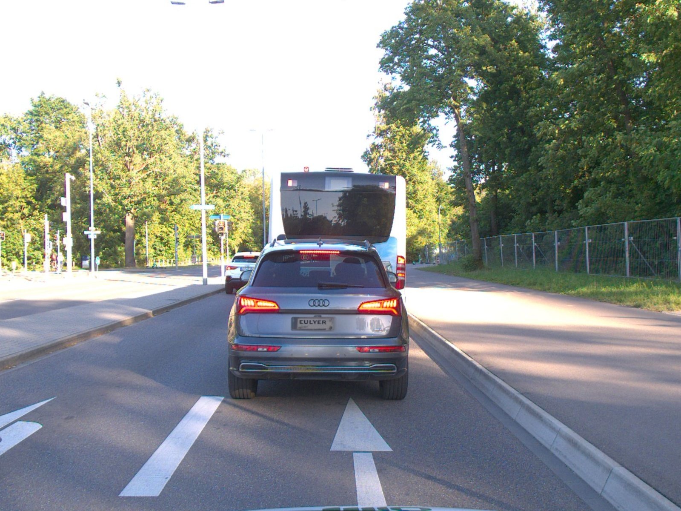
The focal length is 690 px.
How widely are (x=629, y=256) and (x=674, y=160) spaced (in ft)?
12.3

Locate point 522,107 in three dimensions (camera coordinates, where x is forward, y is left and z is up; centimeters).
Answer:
(3887, -1032, 799)

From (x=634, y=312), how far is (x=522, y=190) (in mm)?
25461

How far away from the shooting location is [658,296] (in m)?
15.9

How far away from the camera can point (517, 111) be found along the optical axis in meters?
38.7

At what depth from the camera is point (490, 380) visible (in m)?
7.84

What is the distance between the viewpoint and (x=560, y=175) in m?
33.5

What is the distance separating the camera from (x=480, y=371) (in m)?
8.36

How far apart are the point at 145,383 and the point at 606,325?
7977mm

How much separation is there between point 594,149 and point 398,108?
44.1 feet

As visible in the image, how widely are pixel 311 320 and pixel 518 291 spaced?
16.4 metres

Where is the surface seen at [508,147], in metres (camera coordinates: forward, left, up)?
(39.72, -9.75, 5.96)

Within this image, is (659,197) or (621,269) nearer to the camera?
(659,197)

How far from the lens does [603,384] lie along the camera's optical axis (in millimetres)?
7037

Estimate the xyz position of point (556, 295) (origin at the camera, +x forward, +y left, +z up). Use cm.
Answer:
(1929, -607, -107)

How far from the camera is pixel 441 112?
40.3 metres

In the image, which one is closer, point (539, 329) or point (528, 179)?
point (539, 329)

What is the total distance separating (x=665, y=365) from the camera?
800 cm

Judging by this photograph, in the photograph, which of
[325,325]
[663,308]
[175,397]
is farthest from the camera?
[663,308]

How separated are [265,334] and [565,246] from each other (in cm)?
2891

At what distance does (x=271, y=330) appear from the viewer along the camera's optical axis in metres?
6.47

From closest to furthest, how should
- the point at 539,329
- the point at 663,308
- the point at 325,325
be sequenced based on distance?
the point at 325,325
the point at 539,329
the point at 663,308

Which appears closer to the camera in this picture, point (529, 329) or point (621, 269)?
point (529, 329)
